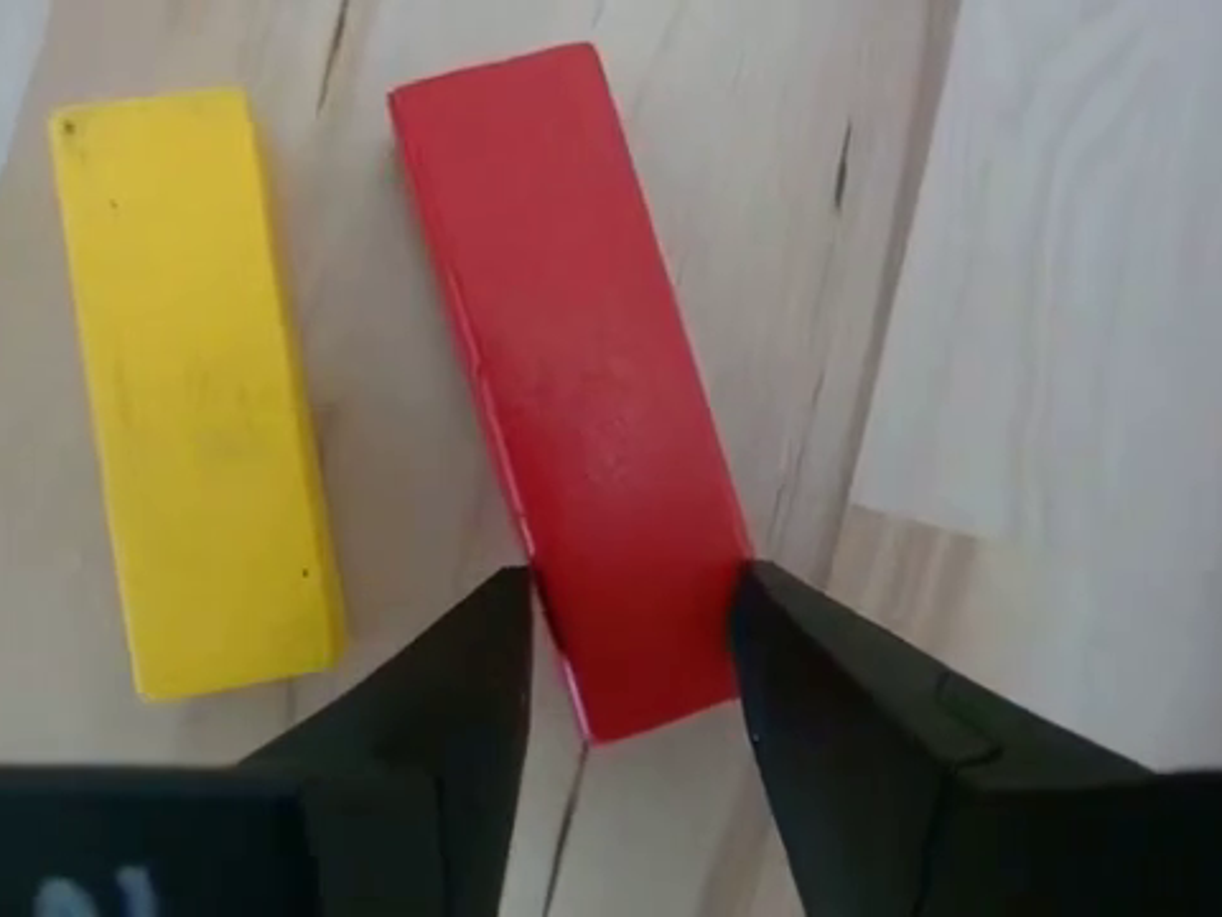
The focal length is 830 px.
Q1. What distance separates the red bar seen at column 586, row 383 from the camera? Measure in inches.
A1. approx. 3.7 in

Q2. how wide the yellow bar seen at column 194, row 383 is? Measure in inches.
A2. approx. 0.9 in

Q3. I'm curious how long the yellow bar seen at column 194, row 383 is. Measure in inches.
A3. approx. 2.6 in

